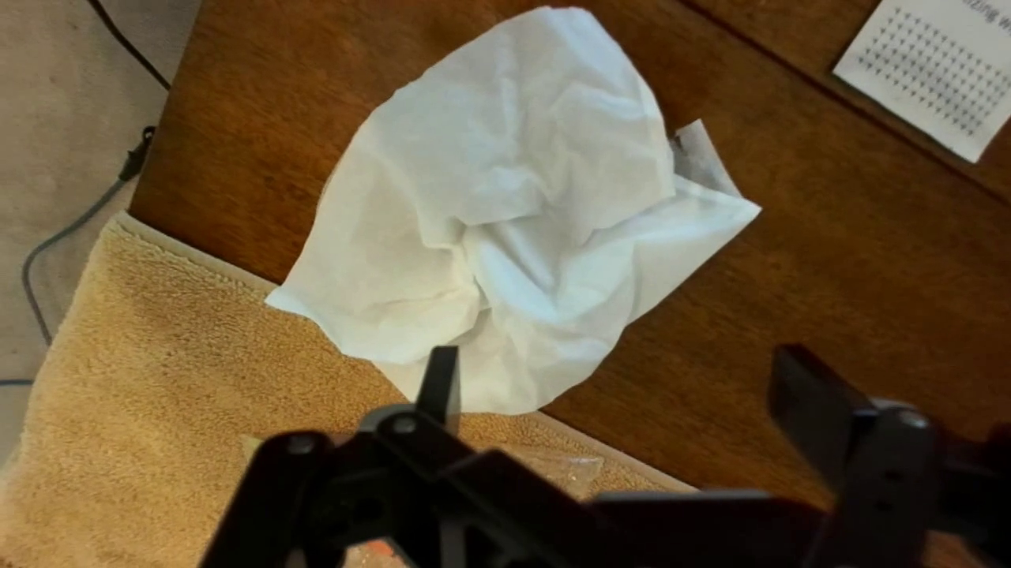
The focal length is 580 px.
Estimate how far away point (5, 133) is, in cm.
107.4
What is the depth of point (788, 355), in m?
0.150
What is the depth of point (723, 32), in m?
0.208
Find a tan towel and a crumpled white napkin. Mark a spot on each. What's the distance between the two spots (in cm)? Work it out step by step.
Tan towel: pixel (182, 370), depth: about 27.4 cm
Crumpled white napkin: pixel (514, 229), depth: about 20.8 cm
Offset in the image plane: about 16.8 cm
Depth offset = 27.4 - 20.8 = 6.6 cm
Distance = sqrt(offset in the image plane^2 + depth offset^2) = sqrt(16.8^2 + 6.6^2) = 18.0 cm
